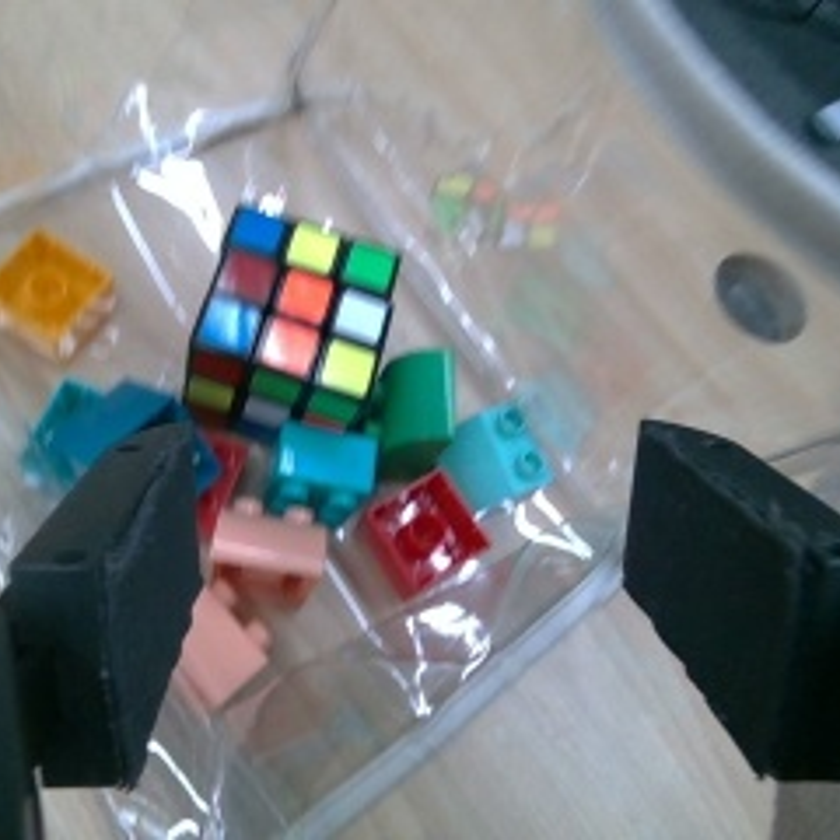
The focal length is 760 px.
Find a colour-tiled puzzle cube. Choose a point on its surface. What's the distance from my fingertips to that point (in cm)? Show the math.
Where the fingertips would meet: pixel (408, 478), depth ≈ 11.2 cm
Colour-tiled puzzle cube: pixel (295, 309), depth ≈ 22.9 cm
Forward = object depth - fingertip depth = 22.9 - 11.2 = 11.7 cm
Right of the fingertips ≈ -2.4 cm
Down from the fingertips ≈ -4.2 cm
Straight-line distance = √(forward² + right² + down²) = √(11.7² + (-2.4)² + (-4.2)²) = 12.7 cm
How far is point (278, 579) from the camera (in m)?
0.247
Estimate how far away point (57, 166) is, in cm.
29.5
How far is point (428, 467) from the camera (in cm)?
25.8
